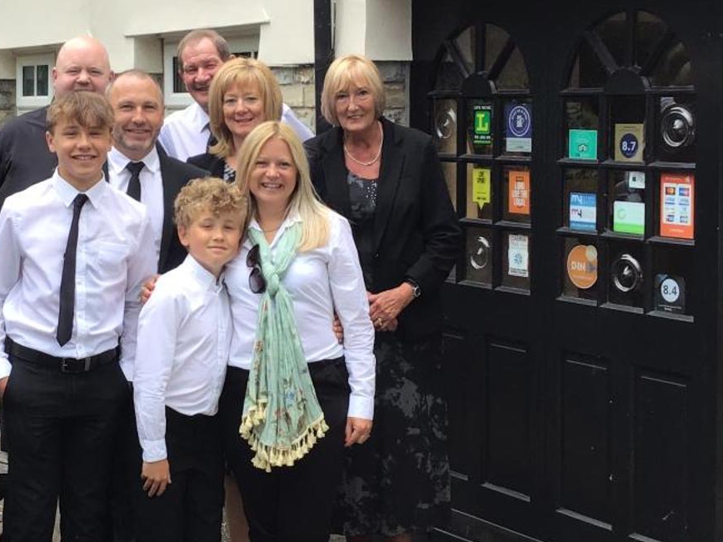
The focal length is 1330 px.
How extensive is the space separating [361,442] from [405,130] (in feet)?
3.75

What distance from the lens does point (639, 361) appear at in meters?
5.16

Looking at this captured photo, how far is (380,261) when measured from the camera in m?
4.81

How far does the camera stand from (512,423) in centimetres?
569

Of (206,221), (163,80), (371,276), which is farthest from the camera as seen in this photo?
(163,80)

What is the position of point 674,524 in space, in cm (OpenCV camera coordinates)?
(112, 91, 509)

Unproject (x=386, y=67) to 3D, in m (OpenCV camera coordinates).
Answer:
(0.11, -0.93, 6.11)

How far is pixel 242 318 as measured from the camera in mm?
4141

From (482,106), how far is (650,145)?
94cm

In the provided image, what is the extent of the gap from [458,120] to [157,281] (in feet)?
7.32

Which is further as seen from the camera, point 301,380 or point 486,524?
point 486,524

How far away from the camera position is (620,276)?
5.25 m

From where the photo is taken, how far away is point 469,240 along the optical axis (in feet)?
19.3

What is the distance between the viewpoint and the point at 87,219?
4.07 metres

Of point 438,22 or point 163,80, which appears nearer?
point 438,22

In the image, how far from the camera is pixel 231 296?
414cm

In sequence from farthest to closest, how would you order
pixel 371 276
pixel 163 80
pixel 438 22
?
pixel 163 80, pixel 438 22, pixel 371 276

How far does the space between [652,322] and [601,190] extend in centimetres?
55

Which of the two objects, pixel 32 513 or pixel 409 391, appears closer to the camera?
pixel 32 513

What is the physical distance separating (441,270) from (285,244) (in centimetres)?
86

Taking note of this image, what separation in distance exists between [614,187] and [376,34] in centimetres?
143

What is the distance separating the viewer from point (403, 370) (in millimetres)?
4853

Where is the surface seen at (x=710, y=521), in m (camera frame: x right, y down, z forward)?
(1.21, 0.87, 4.95)
